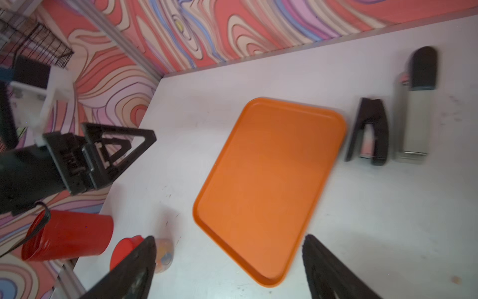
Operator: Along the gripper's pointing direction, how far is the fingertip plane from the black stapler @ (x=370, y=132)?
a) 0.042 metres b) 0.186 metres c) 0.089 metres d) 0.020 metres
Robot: b
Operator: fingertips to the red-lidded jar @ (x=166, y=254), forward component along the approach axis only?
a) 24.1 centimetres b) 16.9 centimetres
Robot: b
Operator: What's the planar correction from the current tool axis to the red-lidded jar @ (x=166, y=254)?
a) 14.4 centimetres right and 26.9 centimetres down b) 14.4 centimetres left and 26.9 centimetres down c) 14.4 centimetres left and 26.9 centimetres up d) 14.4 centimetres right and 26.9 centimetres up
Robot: b
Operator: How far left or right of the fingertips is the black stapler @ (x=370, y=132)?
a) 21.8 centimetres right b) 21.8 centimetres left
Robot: a
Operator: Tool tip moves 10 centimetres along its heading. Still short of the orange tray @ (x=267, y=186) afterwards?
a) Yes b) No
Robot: a
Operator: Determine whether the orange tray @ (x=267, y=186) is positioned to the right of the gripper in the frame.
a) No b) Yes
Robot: b
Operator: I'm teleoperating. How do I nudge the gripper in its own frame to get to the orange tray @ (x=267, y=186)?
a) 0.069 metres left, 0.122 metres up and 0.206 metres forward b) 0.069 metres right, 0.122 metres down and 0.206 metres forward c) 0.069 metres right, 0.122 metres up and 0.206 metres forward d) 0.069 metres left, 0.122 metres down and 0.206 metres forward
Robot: b
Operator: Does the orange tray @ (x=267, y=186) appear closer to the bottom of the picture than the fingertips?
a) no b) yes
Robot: a
